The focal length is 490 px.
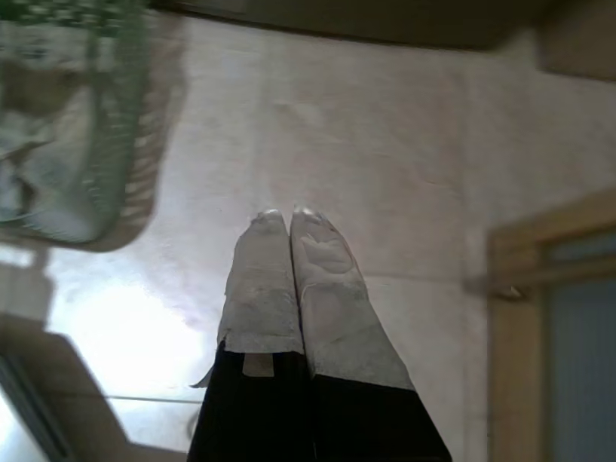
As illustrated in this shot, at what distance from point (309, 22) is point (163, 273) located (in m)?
0.418

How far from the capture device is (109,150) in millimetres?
467

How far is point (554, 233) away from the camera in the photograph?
627 millimetres

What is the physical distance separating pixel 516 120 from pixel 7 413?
2.589 ft

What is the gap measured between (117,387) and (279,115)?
44.4 centimetres

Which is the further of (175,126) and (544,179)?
(544,179)

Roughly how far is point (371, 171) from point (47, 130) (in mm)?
451

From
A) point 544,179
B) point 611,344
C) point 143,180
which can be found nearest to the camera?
point 611,344

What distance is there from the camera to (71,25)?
64.3 cm

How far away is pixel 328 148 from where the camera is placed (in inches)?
28.87

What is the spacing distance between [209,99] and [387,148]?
10.76 inches

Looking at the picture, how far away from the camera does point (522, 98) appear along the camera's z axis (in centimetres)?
82.1

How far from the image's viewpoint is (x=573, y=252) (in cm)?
61.7

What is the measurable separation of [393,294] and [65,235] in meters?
0.446

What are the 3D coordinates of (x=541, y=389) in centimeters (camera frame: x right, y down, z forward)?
(29.0, 19.9, 64.7)

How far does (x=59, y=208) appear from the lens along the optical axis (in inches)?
15.30

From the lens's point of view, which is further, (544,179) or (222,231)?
(544,179)

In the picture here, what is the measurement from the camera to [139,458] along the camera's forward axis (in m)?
0.597

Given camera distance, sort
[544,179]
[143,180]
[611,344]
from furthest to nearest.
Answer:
[544,179], [143,180], [611,344]

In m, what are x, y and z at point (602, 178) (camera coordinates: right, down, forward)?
(0.458, -0.082, 0.830)

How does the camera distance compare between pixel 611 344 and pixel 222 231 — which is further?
pixel 222 231

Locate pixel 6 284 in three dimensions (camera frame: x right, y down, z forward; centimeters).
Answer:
(-39.8, 7.0, 59.5)

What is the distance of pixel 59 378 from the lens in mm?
591
